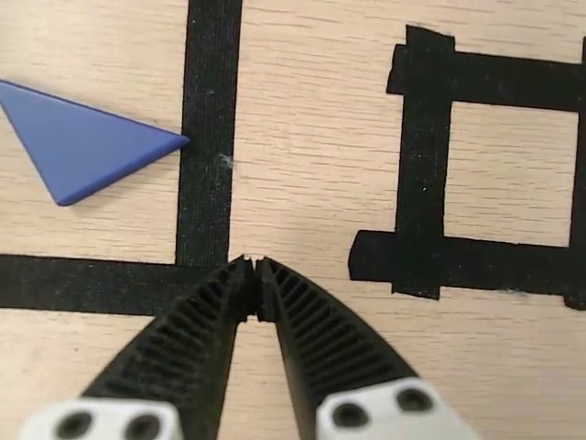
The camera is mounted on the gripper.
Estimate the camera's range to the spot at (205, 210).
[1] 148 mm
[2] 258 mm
[1] 148 mm
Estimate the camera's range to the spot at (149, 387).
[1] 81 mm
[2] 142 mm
[1] 81 mm
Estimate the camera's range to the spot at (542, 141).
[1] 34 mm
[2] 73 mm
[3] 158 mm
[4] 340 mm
[3] 158 mm
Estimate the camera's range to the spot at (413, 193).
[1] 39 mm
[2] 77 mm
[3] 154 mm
[3] 154 mm
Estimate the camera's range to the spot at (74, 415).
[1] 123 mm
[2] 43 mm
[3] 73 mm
[3] 73 mm
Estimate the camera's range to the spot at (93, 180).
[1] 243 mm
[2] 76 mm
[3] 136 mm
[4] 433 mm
[3] 136 mm
